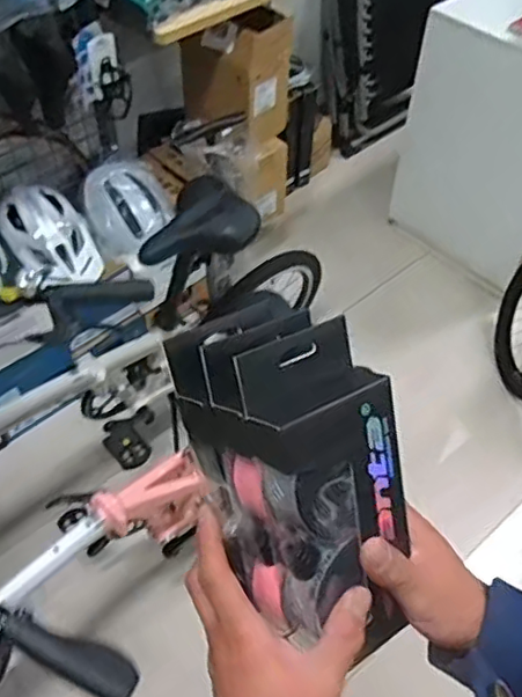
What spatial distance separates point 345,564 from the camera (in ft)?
1.431

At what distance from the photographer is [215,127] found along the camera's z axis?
172.7cm

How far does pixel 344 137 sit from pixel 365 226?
1.278 feet

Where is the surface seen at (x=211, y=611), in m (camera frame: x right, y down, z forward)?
(-0.034, 0.179, 0.445)

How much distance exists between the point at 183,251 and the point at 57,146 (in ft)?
2.463

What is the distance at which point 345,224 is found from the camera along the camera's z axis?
7.903ft

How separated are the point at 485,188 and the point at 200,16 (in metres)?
0.973

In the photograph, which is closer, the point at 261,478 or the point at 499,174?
the point at 261,478

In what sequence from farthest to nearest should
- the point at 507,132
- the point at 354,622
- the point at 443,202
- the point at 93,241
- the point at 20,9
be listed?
the point at 443,202 > the point at 507,132 > the point at 93,241 > the point at 20,9 > the point at 354,622

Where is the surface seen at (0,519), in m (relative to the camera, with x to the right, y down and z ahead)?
(-0.660, 0.433, 1.664)

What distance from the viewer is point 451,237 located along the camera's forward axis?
225.1 cm

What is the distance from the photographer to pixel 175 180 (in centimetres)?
190.2

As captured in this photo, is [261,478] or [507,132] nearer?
[261,478]

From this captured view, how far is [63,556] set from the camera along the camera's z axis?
3.455 ft

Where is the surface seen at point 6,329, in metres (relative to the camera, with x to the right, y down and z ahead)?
(-0.588, -0.043, 1.545)

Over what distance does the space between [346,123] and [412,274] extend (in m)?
0.620

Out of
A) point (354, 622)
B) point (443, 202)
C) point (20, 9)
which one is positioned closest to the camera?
point (354, 622)

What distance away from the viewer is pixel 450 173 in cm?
212.1

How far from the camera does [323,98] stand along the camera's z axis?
2467 mm

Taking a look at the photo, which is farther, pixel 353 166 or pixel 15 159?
pixel 353 166

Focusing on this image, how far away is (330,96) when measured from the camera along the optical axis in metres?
2.462

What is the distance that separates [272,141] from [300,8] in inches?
24.90

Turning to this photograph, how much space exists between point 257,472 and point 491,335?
1.711 metres
